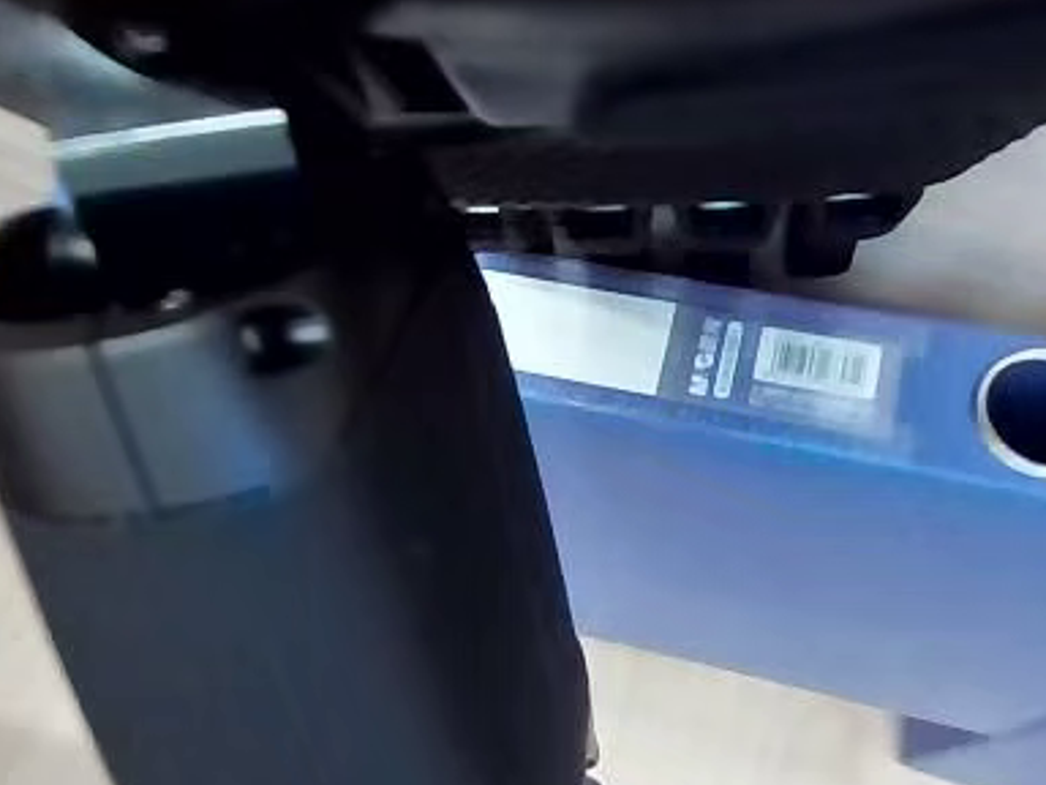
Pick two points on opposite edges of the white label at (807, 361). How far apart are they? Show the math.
Physical size: about 2.0 cm
Edge pixels: (759, 354), (880, 374)
Apparent size = sqrt((880 - 759)^2 + (374 - 354)^2) = 123 px
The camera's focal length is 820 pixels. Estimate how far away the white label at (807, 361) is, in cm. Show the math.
Distance = focal length * physical size / apparent size = 820 * 2.0 / 123 = 13.3 cm
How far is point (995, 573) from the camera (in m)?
0.15
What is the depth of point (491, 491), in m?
0.06
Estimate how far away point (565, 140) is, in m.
0.06
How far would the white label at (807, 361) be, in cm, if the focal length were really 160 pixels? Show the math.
Distance = focal length * physical size / apparent size = 160 * 2.0 / 123 = 2.6 cm
